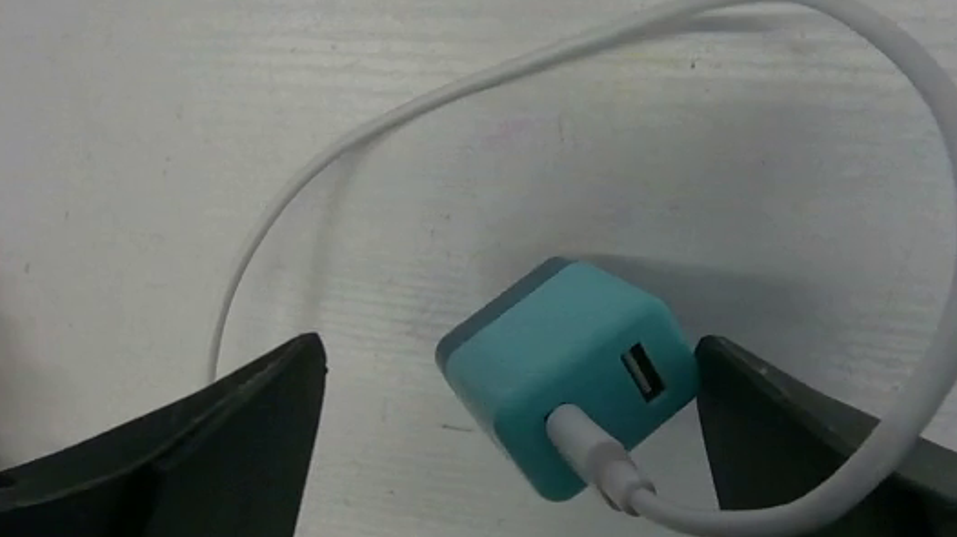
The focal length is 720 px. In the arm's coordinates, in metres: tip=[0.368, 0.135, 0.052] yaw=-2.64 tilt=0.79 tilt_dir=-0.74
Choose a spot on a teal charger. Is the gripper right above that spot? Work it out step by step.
Teal charger: pixel (575, 337)
Spot straight below the gripper: (508, 354)
Error right in the image ~ 0.018 m
Error up in the image ~ 0.007 m
Image right, in the arm's axes = (cos(yaw), sin(yaw)) = (cos(-2.64), sin(-2.64)) = (-0.877, -0.481)
Image up, in the arm's axes = (-sin(yaw), cos(yaw)) = (0.481, -0.877)
Move = error right * image right + error up * image up = 0.018 * (-0.877, -0.481) + 0.007 * (0.481, -0.877) = (-0.012, -0.015) m
Goal = tip + move = (0.368, 0.135) + (-0.012, -0.015) = (0.356, 0.120) m
Length of the move = sqrt((-0.012)**2 + (-0.015)**2) = 0.019 m
Lined up (within 0.02 m)? 0.019 < 0.02, so yes
